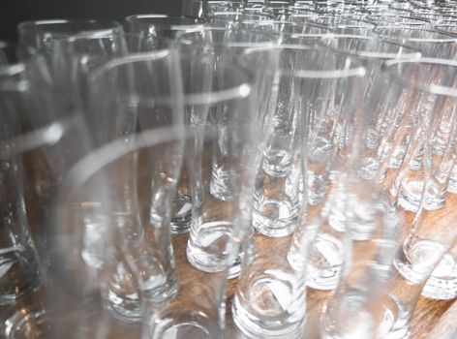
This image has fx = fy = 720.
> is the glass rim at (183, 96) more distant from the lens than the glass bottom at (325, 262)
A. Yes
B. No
B
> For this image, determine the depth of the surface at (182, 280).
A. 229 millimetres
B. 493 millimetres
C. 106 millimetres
B
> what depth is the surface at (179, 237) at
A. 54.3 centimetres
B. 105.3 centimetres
A
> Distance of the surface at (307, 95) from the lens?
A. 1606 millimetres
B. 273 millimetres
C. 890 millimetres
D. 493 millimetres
D
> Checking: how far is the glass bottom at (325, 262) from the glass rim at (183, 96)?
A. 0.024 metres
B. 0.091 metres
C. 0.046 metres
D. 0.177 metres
D
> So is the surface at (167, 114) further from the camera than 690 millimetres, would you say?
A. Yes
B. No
B
